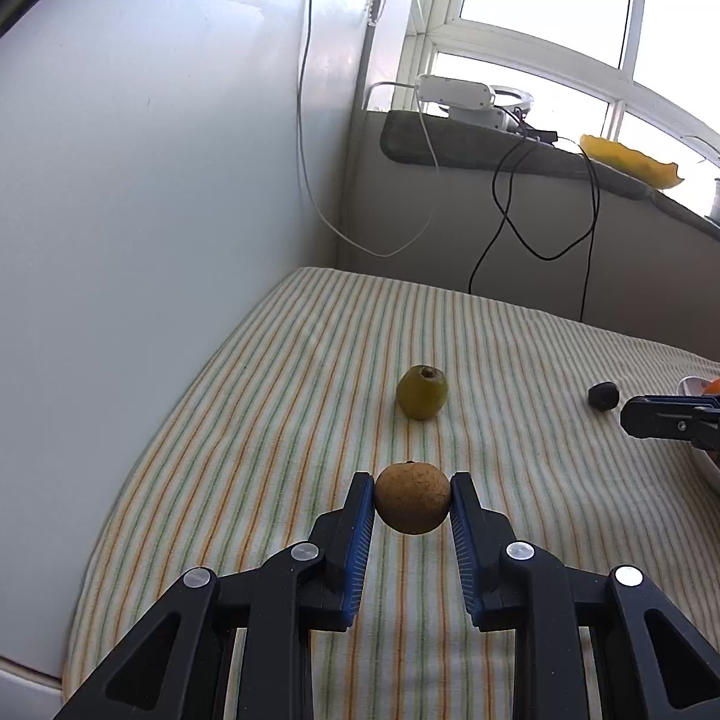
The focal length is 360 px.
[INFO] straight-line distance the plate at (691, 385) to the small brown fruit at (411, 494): 31.9 cm.
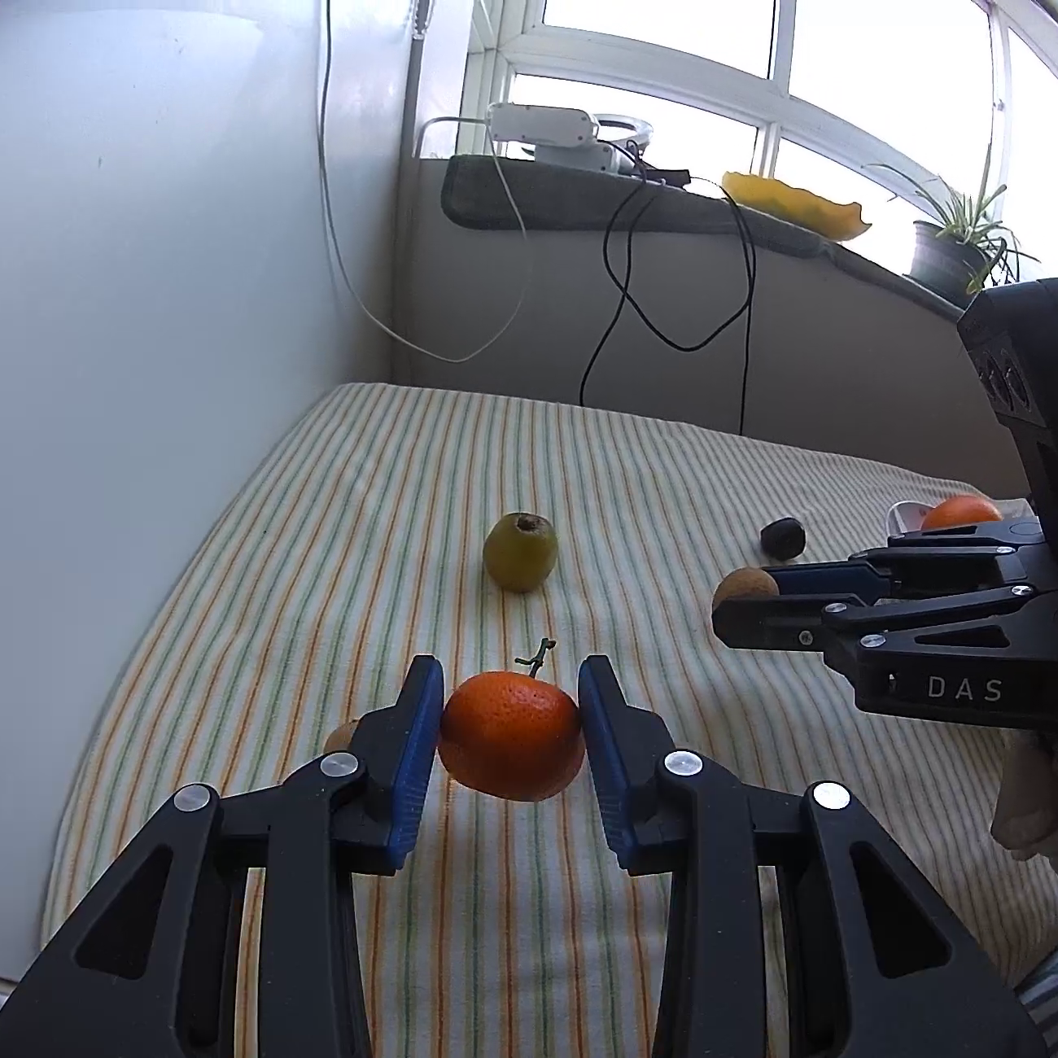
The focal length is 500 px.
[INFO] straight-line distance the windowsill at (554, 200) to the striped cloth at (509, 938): 55.5 cm.
